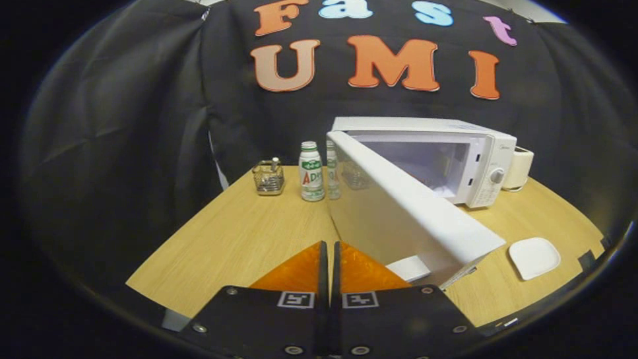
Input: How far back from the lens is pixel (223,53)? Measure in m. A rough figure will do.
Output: The camera sees pixel (223,53) at a depth of 0.78 m.
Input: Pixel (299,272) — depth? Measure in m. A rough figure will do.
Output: Pixel (299,272) appears at a camera distance of 0.11 m.
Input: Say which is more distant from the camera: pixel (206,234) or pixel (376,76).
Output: In this photo, of pixel (206,234) and pixel (376,76), the more distant one is pixel (376,76).
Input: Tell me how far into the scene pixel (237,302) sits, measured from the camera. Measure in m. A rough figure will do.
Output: Pixel (237,302) appears at a camera distance of 0.07 m.
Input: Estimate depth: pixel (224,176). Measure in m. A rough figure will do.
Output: The photo places pixel (224,176) at a depth of 1.09 m.
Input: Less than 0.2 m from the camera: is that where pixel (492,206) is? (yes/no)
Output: No
